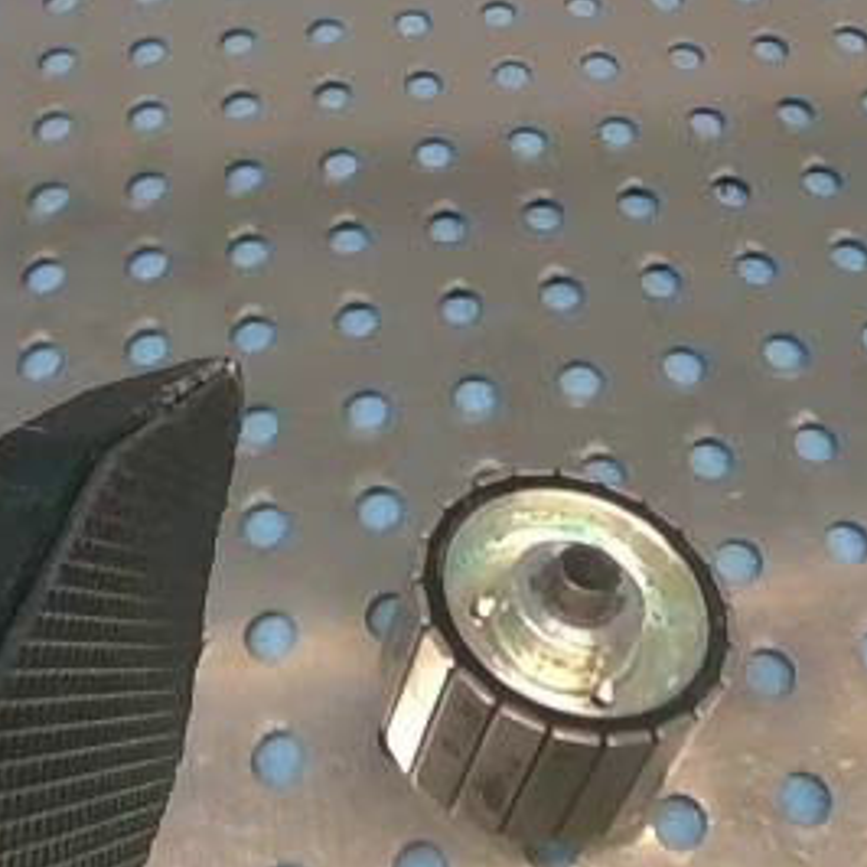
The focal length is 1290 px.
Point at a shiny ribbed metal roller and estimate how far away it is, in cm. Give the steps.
Position in the image: (555, 643)
Endpoints: (472, 816), (631, 499)
Span in pixels = sqrt((631 - 472)^2 + (816 - 499)^2) = 355 px
Physical span ≈ 4.6 cm
Depth = focal length * physical span / span in pixels = 1290 * 4.6 / 355 = 16.7 cm
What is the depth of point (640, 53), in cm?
24.6
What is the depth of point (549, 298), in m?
0.216
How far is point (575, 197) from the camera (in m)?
0.226
